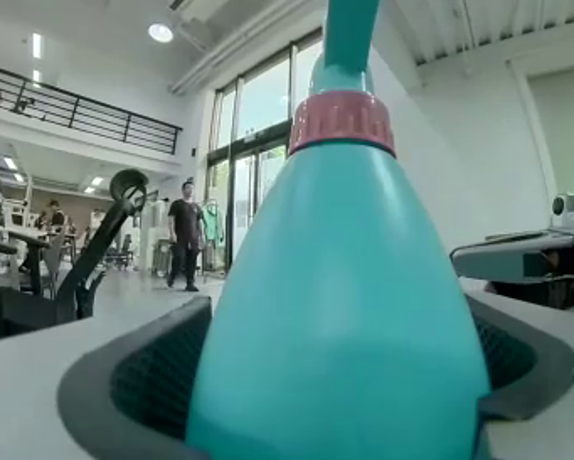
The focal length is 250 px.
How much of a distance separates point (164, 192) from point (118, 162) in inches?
56.43

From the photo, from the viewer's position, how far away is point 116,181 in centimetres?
99.4

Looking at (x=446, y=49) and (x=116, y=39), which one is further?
(x=116, y=39)

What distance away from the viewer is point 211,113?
5.398 metres

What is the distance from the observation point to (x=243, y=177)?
4.714 metres

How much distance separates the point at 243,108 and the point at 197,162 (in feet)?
4.915

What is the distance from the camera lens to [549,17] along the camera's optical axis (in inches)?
39.72

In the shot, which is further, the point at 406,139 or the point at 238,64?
the point at 238,64

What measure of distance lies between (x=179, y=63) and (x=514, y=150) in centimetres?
694.3

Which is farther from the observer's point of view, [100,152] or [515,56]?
[100,152]

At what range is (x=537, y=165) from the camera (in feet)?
4.997

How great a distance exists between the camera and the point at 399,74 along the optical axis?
6.579 feet

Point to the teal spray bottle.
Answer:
(339,369)

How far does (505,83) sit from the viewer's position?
5.252 feet

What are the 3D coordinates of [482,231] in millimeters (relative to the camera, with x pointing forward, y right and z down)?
(1904, 1723, 89)

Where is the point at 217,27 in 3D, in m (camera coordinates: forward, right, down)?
(4.417, -1.673, -4.222)

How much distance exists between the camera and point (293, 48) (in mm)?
3897

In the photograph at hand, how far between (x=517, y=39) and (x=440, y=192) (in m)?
1.775
